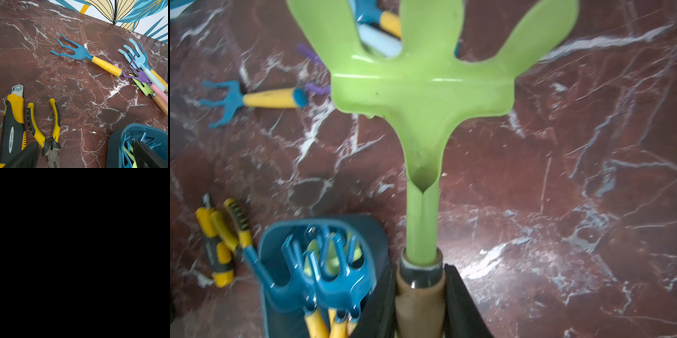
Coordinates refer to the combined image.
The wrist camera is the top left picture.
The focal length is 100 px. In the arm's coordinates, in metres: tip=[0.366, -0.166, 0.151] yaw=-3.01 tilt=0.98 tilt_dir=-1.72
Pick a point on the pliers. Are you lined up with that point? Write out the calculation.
Pliers: at (50, 148)
Where the gripper would land if lowered vertically: (61, 143)
Error right in the image ≈ -0.022 m
Error up in the image ≈ -0.008 m
Image right, in the arm's axes = (cos(yaw), sin(yaw)) = (cos(-3.01), sin(-3.01)) = (-0.991, -0.131)
Image up, in the arm's axes = (-sin(yaw), cos(yaw)) = (0.131, -0.991)
Move = error right × image right + error up × image up = -0.022 × (-0.991, -0.131) + (-0.008) × (0.131, -0.991) = (0.021, 0.011) m
Target = tip + move = (0.366, -0.166) + (0.021, 0.011) = (0.387, -0.155) m
Distance to move = √(0.021² + 0.011²) = 0.024 m
Lined up (within 0.02 m)? 0.024 ≥ 0.02, so no
